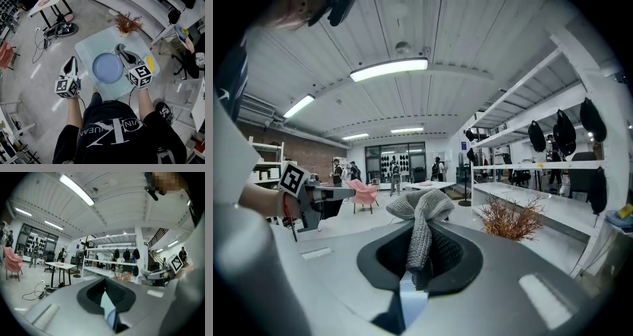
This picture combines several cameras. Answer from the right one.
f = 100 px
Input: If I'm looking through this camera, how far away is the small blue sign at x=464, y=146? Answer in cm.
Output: The depth is 478.5 centimetres.
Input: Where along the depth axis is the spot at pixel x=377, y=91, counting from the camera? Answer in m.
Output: Roughly 1.830 metres.
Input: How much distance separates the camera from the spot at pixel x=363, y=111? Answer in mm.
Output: Roughly 2466 millimetres from the viewpoint.
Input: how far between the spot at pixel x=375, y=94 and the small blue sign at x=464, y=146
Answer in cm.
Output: About 445.2 centimetres, straight-line.
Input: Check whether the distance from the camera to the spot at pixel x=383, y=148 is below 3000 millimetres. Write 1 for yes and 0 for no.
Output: 0
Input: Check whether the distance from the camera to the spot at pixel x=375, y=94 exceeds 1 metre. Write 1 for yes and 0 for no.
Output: 1
